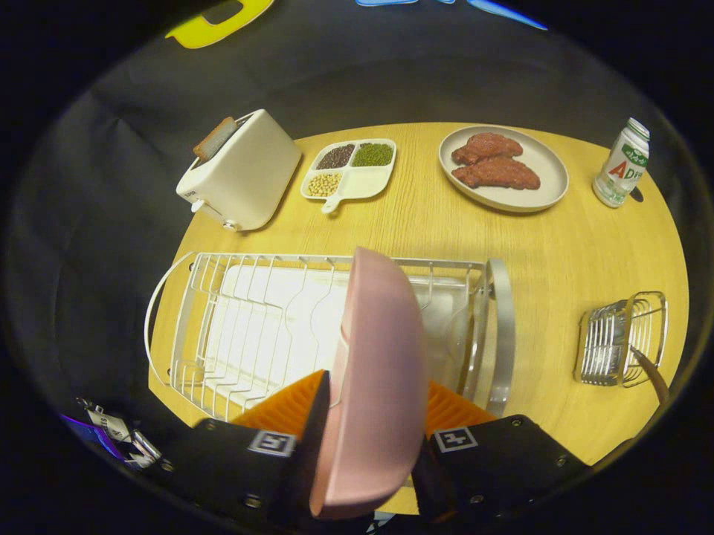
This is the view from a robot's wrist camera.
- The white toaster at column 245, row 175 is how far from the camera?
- 12.9 inches.
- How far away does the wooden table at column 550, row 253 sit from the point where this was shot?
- 9.2 inches.
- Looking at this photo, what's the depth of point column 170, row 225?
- 27.9 inches.
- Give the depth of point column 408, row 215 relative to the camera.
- 12.7 inches.
